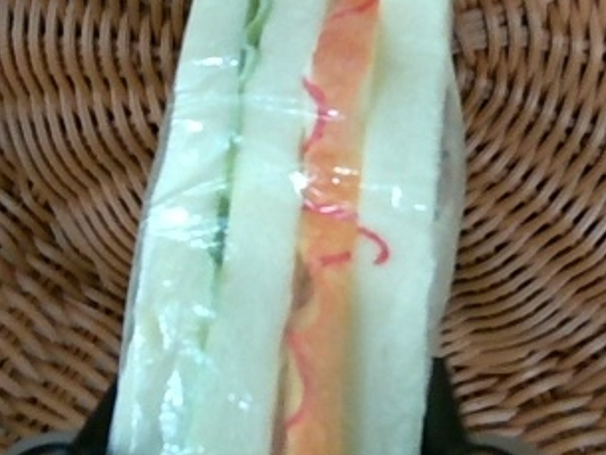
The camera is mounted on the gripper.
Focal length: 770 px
- Range to the sandwich seen at (301, 215)? Use a full sentence.
- The camera depth at the sandwich seen at (301, 215) is 127 mm.
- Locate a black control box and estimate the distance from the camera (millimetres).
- I'd need a view that shows the black control box, and this one doesn't.
- What's the distance to point (26, 118) from the camera position? Use a full sentence.
- The camera depth at point (26, 118) is 209 mm.
- Identify the one closer to the camera: point (72, 179) or point (187, 289). Use a full sentence.
- In the depth comparison of point (72, 179) and point (187, 289), the closer one is point (187, 289).
